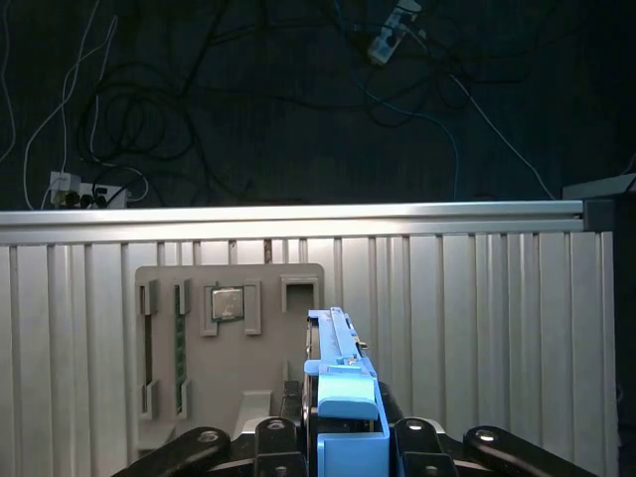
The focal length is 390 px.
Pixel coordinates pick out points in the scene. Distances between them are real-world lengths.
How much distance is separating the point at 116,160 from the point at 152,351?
3.287 ft

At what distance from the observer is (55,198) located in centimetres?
117.4

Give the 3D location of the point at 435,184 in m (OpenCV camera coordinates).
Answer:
(0.390, -0.197, 1.301)

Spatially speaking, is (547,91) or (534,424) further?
(547,91)

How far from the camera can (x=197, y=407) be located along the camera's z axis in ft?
1.42

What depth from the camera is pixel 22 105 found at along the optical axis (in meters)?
1.22

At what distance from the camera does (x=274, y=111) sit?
1262 millimetres

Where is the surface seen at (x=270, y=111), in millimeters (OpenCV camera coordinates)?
(-152, -424, 1261)

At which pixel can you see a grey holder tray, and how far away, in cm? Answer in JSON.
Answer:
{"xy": [199, 377], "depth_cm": 43.3}

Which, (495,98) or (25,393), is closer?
(25,393)

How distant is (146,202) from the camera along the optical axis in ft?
4.07

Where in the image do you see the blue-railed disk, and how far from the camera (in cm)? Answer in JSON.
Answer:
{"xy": [343, 393], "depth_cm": 11.4}

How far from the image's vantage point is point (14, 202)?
1221 millimetres

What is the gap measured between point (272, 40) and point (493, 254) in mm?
1095

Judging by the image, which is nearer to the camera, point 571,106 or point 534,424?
point 534,424

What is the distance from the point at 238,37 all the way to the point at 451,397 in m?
1.23

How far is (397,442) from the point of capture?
103 mm

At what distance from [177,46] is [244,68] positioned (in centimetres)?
22.4

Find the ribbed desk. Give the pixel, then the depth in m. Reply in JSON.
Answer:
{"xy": [477, 328], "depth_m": 0.461}

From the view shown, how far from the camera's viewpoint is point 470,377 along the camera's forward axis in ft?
1.51
